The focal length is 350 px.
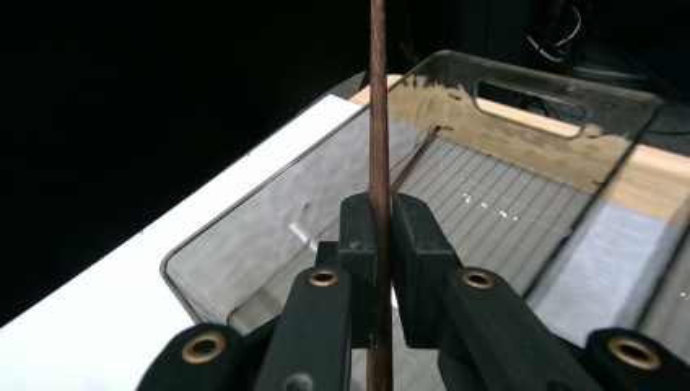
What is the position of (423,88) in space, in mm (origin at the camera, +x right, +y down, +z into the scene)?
(68, -91, 297)

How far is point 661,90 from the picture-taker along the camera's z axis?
4.055ft

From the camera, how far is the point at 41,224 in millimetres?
418

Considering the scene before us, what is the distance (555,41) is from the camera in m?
1.278

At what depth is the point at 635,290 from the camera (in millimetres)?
203

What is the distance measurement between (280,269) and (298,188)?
6.5 centimetres

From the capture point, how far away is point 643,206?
0.238 metres

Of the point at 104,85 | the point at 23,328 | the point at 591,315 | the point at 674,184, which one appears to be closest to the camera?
the point at 591,315

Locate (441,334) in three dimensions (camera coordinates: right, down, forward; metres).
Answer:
(0.020, 0.028, 0.071)

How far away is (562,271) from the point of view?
220 millimetres

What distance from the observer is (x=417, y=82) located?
0.943 ft

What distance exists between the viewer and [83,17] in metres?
0.389

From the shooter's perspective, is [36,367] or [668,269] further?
[36,367]

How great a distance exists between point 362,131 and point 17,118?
38.8 cm

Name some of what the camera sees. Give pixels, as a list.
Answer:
- thin brown wooden stick (378, 98)

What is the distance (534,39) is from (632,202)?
1.309 metres

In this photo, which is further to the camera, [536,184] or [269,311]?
[536,184]

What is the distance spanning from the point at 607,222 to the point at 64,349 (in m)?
0.394
